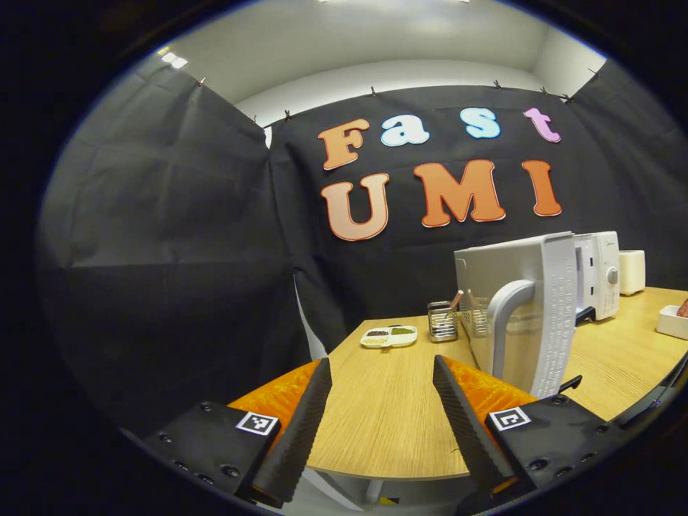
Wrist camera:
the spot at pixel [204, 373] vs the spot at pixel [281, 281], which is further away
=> the spot at pixel [281, 281]
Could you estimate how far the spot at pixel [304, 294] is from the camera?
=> approx. 1082 millimetres
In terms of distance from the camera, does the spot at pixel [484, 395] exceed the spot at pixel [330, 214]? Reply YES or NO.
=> NO
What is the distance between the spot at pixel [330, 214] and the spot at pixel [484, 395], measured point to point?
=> approx. 1008 millimetres
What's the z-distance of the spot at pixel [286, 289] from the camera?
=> approx. 996 millimetres
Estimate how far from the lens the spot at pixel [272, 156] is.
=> approx. 1128 millimetres
